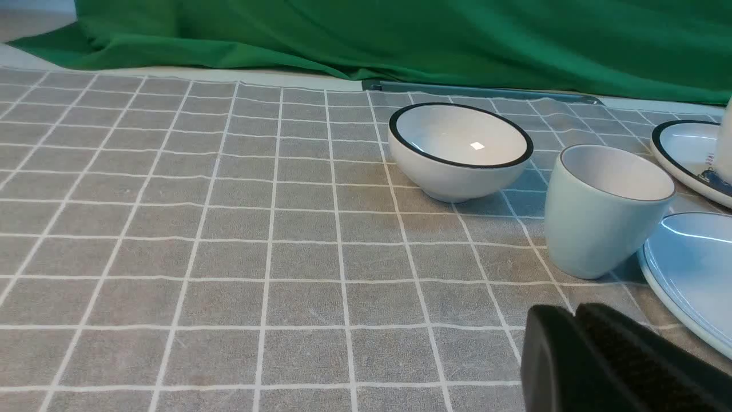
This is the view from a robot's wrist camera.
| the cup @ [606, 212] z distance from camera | 12.5 in |
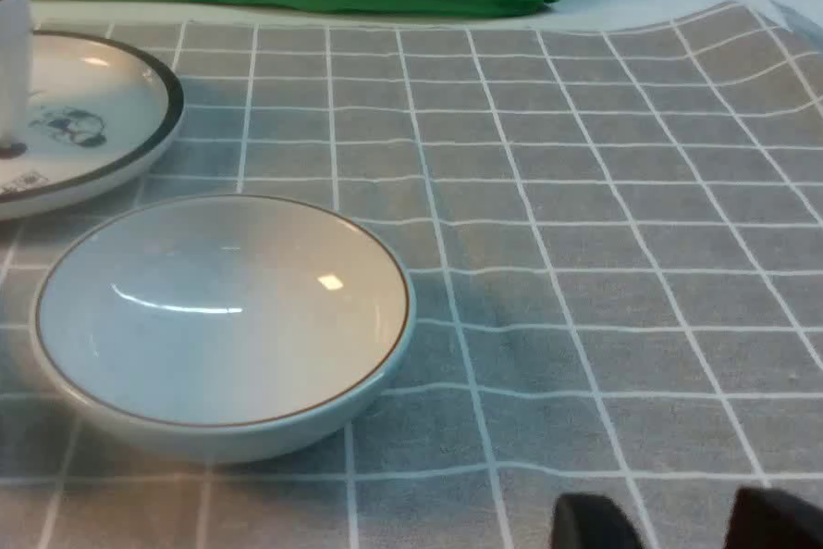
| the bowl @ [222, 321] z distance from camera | 12.8 in |
